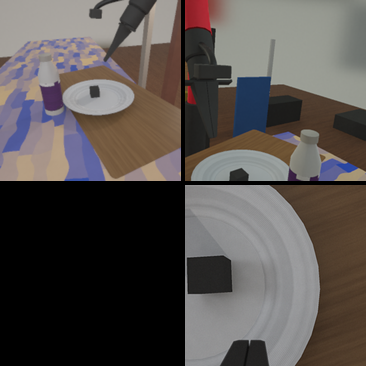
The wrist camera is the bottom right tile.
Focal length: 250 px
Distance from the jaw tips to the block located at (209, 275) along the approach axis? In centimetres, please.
7.8 cm
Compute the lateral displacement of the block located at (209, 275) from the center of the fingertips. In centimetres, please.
left 4.1 cm
